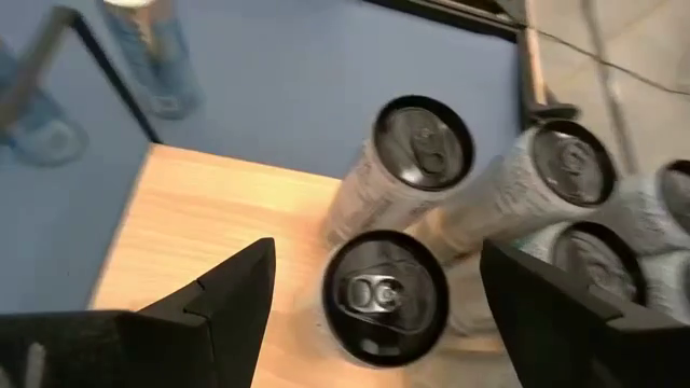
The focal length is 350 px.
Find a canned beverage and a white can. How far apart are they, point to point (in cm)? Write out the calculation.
Canned beverage: pixel (413, 165), depth ≈ 17.0 cm
White can: pixel (542, 186), depth ≈ 18.5 cm
Gap in the image plane ≈ 7.3 cm
Depth gap = 18.5 - 17.0 = 1.5 cm
Distance = √(gap in the image plane² + depth gap²) = √(7.3² + 1.5²) = 7.5 cm
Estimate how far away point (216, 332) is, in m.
0.065
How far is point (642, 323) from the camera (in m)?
0.060
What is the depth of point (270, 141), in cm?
37.2
